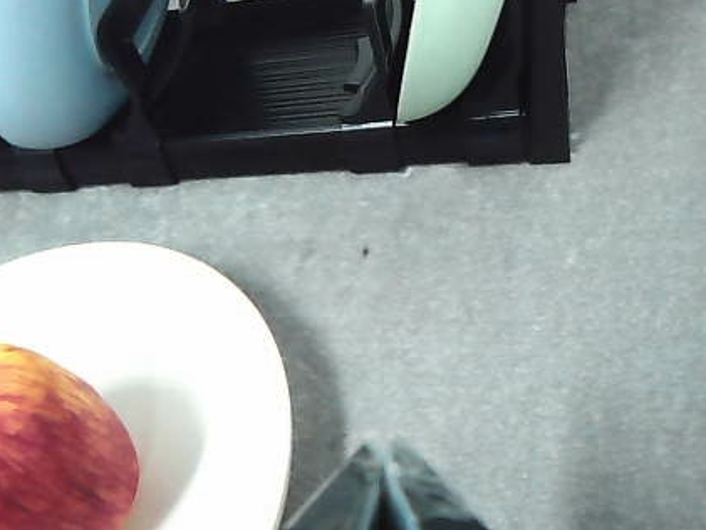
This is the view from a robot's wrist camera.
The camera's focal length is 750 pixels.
I'm trying to figure out if the point at 131,88 or the plate at pixel 212,369 is closer to the camera. Which? Tell me briefly.

Should be the plate at pixel 212,369.

I'm trying to figure out if the point at 633,161 or the point at 353,61 is closer to the camera. Which? Tell me briefly.

Should be the point at 633,161.

I'm trying to figure out if the point at 19,203 or the point at 317,472 is closer to the camera. Which? Tell me briefly.

Should be the point at 317,472.

Is distance camera to the point at 411,445 smaller than 0.36m?

Yep

Check whether the distance from the camera to the point at 69,423 is below 0.1m.

Nope

